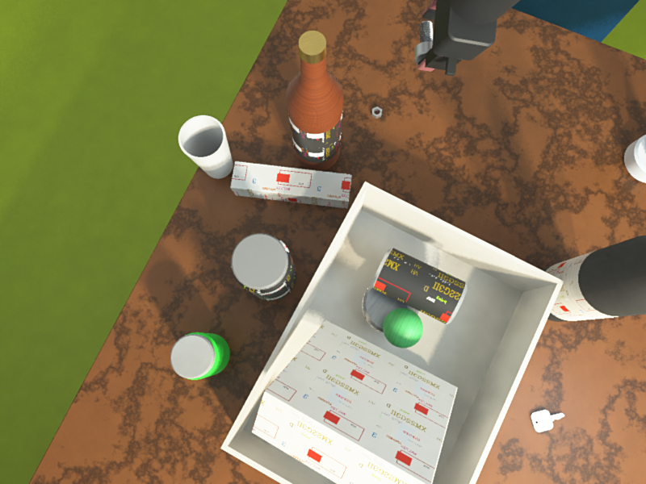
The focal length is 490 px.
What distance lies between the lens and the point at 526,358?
0.635 meters

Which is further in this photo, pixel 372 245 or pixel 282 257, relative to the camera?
pixel 372 245

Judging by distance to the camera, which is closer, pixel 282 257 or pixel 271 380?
pixel 282 257

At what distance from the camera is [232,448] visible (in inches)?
24.32

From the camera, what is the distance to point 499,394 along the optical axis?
2.147 ft

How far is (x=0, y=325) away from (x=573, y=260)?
147.0 cm

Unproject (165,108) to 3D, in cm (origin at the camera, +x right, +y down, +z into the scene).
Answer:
(-49.0, -41.7, 152.0)

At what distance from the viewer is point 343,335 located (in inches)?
25.68

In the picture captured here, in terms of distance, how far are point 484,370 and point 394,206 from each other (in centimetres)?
29.2

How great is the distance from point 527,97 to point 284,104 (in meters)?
0.420

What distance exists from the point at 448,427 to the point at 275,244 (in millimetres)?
384

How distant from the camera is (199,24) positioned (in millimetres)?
1579

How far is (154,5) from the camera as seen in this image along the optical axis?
62.78 inches

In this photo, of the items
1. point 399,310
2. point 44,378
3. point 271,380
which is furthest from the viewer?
point 44,378

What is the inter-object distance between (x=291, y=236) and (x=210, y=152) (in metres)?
0.197

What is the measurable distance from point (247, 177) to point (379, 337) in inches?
12.81

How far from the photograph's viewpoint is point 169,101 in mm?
1525

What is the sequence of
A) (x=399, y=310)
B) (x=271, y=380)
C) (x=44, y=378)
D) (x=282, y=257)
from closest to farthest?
(x=282, y=257), (x=399, y=310), (x=271, y=380), (x=44, y=378)

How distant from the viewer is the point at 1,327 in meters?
1.386

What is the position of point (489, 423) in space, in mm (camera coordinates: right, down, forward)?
(218, 238, 637)

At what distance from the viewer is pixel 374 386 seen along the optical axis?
1.904ft

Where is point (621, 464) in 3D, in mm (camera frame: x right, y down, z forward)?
(441, 329, 720)
